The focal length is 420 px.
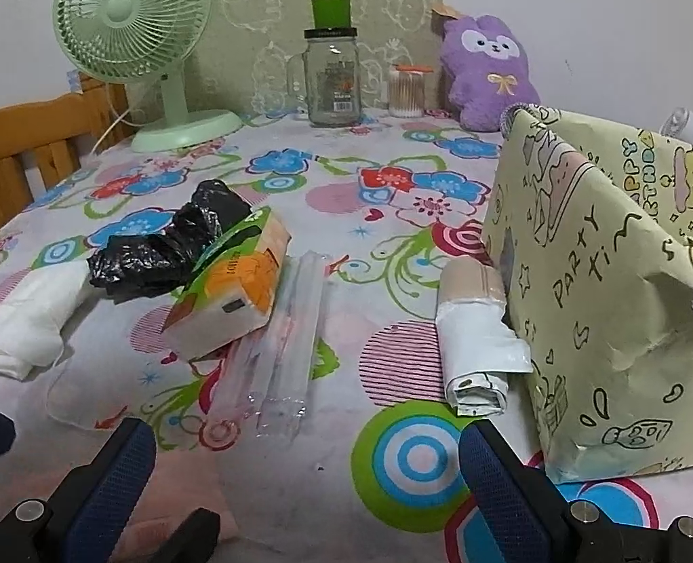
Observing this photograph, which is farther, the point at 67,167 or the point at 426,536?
the point at 67,167

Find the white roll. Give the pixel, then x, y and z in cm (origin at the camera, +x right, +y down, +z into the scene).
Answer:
(473, 341), at (5.3, 2.4, 16.6)

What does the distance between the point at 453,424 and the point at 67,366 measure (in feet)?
0.627

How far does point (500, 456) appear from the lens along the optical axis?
9.2 cm

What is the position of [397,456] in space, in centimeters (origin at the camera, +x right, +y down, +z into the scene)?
(2.0, 6.4, 14.3)

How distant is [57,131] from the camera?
620 millimetres

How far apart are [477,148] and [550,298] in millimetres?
373

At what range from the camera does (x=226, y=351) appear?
0.190m

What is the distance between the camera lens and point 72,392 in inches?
6.54

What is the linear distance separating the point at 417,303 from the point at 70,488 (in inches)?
7.20

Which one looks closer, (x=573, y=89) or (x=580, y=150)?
(x=580, y=150)

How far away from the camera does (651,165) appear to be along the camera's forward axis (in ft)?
0.629

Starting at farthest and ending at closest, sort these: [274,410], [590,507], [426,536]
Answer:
[274,410], [426,536], [590,507]

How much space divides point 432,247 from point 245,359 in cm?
15.2

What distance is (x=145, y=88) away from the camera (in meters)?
0.627

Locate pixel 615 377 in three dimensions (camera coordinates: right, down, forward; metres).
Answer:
(0.072, 0.024, 0.092)

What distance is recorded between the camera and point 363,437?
151 millimetres

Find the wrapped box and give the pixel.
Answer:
[670,314]

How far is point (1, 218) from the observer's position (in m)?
0.716
